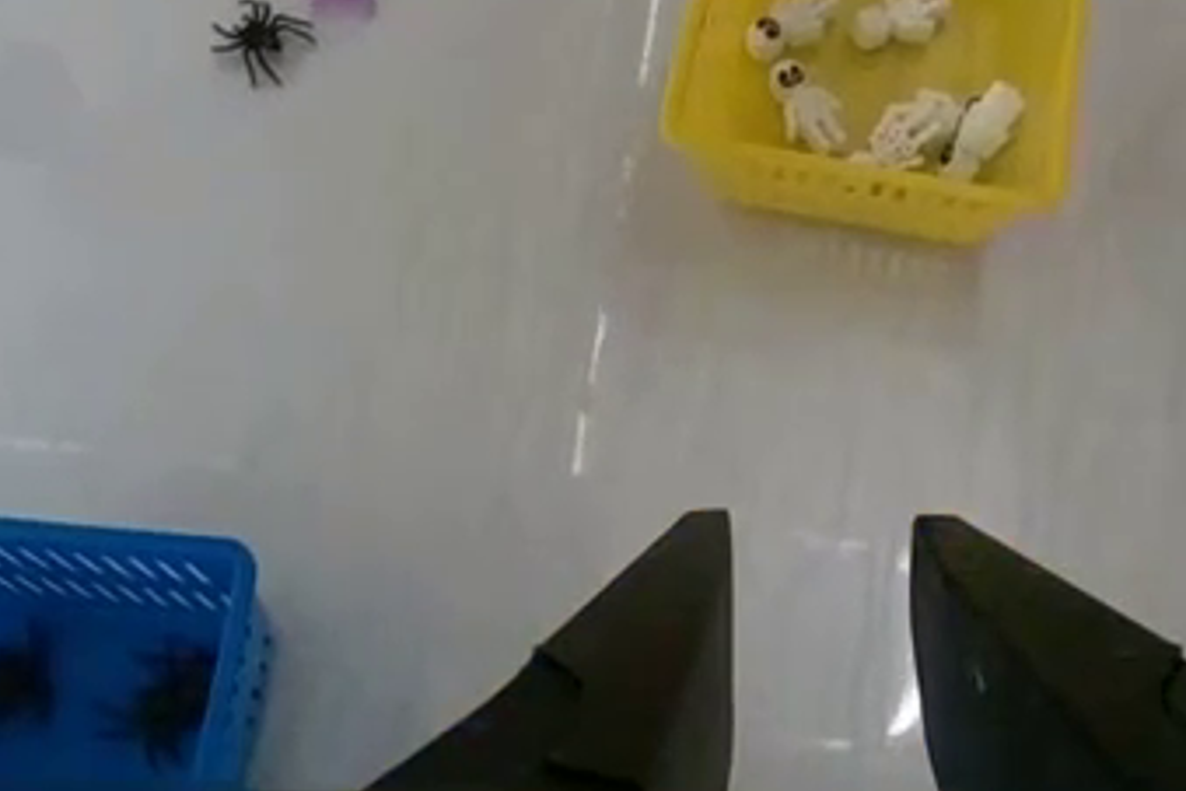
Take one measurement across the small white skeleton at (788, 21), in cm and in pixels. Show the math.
True size: about 3.4 cm
Edge pixels: (747, 38), (838, 2)
Size in the image = sqrt((838 - 747)^2 + (38 - 2)^2) = 98 px
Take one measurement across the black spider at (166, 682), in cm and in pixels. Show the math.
True size: about 2.7 cm
Edge pixels: (140, 740), (184, 645)
Size in the image = sqrt((184 - 140)^2 + (740 - 645)^2) = 105 px
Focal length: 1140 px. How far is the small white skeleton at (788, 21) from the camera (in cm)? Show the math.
Distance = focal length * true size / size in the image = 1140 * 3.4 / 98 = 39.6 cm
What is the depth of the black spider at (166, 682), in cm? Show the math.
Distance = focal length * true size / size in the image = 1140 * 2.7 / 105 = 29.3 cm
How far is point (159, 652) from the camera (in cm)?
31.0
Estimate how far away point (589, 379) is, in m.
0.345
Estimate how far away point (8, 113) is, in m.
0.371
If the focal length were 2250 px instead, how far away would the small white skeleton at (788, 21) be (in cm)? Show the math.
Distance = focal length * true size / size in the image = 2250 * 3.4 / 98 = 78.1 cm
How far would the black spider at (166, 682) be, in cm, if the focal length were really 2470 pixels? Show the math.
Distance = focal length * true size / size in the image = 2470 * 2.7 / 105 = 63.5 cm
